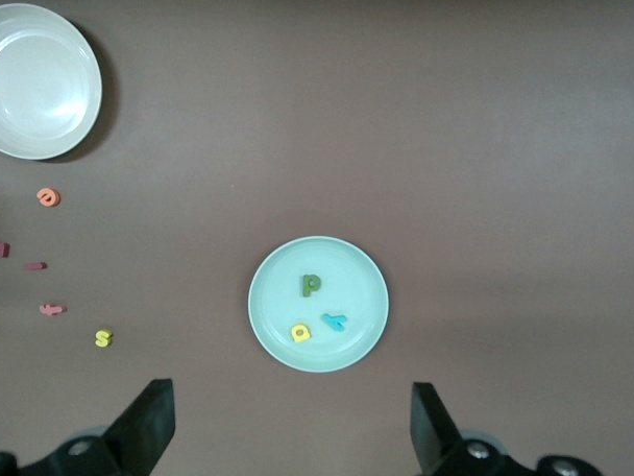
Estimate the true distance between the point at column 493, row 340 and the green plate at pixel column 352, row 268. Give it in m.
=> about 0.238 metres
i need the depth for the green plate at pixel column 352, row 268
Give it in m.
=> about 0.579 metres
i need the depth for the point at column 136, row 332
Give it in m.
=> about 0.611 metres
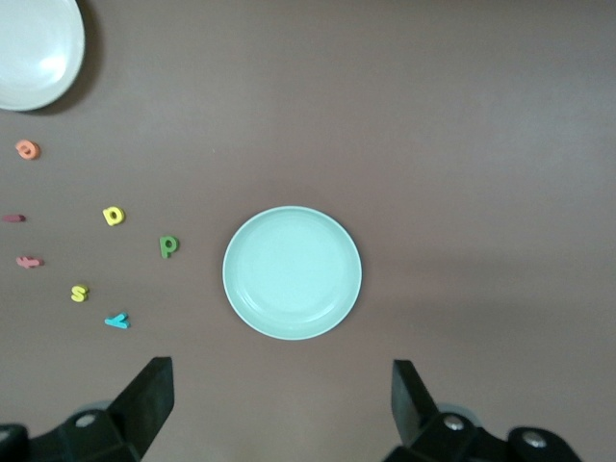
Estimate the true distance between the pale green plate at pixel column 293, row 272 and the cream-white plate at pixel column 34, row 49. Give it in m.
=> about 0.476 metres
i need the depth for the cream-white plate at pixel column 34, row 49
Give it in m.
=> about 0.511 metres
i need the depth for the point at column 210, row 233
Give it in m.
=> about 0.551 metres
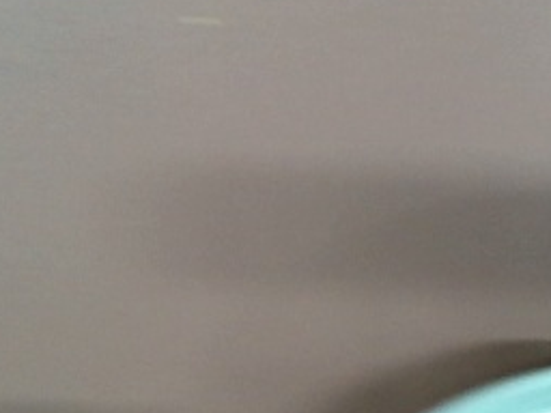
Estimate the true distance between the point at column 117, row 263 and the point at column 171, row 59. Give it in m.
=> about 0.054 metres
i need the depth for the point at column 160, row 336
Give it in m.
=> about 0.223 metres
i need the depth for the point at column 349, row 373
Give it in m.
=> about 0.225 metres
